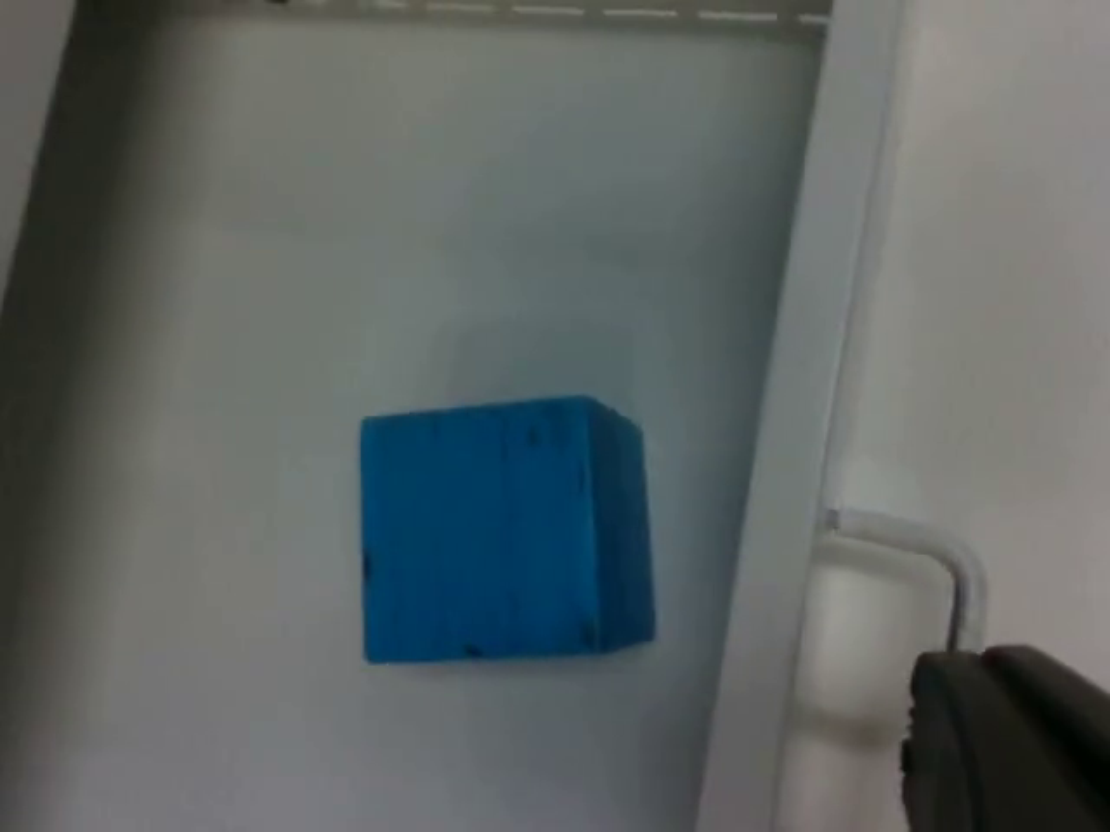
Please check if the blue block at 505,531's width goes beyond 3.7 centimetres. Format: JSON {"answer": true}
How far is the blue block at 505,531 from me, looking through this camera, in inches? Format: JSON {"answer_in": 8}
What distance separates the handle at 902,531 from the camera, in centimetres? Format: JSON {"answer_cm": 24}
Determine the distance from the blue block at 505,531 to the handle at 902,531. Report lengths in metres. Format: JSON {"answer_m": 0.09}
